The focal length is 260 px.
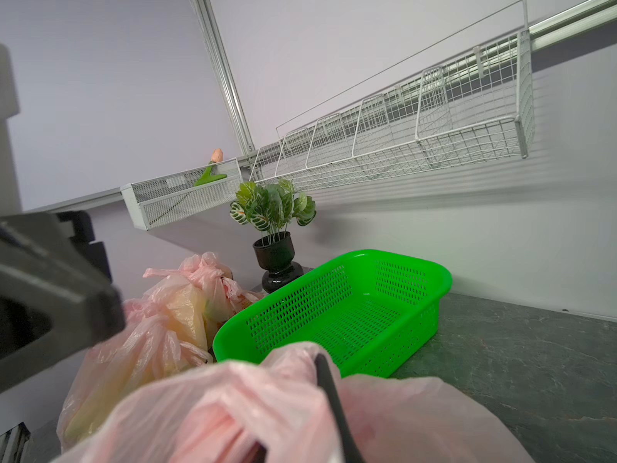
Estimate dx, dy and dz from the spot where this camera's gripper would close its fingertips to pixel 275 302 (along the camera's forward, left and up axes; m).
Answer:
(0.422, 0.065, -0.082)

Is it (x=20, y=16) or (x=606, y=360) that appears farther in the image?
(x=20, y=16)

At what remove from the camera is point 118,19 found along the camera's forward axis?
2.101 ft

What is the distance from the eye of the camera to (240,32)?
2.391ft

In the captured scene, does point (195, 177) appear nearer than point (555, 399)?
No

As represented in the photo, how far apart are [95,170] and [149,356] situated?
0.462 meters

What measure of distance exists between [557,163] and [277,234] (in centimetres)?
51.0

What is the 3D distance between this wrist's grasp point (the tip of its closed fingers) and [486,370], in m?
0.382

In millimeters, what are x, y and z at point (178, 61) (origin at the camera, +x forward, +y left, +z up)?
(738, 380, 463)

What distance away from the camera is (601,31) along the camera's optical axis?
1.018 ft

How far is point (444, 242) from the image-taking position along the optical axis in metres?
0.532

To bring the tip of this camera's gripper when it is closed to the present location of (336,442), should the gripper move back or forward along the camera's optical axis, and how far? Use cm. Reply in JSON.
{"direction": "back", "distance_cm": 3.7}

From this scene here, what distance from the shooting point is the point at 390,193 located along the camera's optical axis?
587mm

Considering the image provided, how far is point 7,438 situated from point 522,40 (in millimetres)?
1058

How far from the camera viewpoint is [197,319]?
48.9 centimetres

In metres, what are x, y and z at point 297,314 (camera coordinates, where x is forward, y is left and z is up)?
(0.540, 0.024, -0.159)

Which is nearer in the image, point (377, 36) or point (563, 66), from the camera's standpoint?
point (563, 66)

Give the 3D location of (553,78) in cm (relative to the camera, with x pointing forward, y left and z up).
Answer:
(35.2, -33.3, 19.4)

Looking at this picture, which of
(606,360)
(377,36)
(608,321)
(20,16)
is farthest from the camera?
(20,16)

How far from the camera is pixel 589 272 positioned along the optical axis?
1.281 feet

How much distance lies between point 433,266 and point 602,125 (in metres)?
0.271

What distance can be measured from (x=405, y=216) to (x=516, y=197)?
7.77 inches

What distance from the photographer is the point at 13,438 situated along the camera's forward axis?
1.640 ft

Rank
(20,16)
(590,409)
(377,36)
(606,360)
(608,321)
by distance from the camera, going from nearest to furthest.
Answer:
(590,409)
(606,360)
(608,321)
(377,36)
(20,16)

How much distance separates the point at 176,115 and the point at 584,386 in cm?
95.2

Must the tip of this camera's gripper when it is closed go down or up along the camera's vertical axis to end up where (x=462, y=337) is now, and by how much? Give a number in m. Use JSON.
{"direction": "down", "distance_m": 0.110}

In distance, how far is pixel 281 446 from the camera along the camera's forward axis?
0.063 metres
